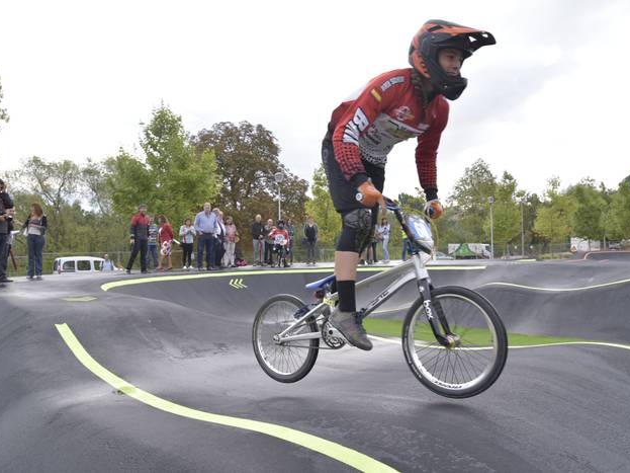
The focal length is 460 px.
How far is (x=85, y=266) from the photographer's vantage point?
21591mm

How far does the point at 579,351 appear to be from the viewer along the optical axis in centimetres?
418

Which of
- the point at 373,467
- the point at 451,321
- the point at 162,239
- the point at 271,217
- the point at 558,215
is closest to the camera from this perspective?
the point at 373,467

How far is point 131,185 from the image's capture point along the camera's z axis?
87.8 ft

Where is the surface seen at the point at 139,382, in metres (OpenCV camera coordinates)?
(-1.34, 1.11, 3.49)

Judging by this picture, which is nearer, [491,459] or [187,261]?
[491,459]

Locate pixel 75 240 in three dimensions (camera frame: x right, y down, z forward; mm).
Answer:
(-21565, 361, 41400)

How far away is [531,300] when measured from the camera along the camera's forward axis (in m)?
10.5

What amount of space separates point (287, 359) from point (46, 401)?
1.69 metres

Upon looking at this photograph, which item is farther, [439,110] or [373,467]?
[439,110]

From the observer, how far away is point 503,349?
246 cm

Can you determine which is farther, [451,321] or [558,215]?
[558,215]

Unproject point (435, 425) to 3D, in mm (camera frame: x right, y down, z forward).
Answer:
(588, 924, 2245)

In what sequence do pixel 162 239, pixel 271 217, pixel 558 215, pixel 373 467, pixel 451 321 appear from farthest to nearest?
pixel 558 215, pixel 271 217, pixel 162 239, pixel 451 321, pixel 373 467

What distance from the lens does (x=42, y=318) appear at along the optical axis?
15.3 ft

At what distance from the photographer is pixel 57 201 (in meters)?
44.1

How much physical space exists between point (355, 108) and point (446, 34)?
0.69 metres

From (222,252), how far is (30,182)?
36.4 meters

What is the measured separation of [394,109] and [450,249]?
5594cm

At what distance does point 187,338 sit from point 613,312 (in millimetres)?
8256

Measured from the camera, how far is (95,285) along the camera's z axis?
29.8ft

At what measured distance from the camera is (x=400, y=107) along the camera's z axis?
3.00m

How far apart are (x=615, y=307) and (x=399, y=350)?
624 cm
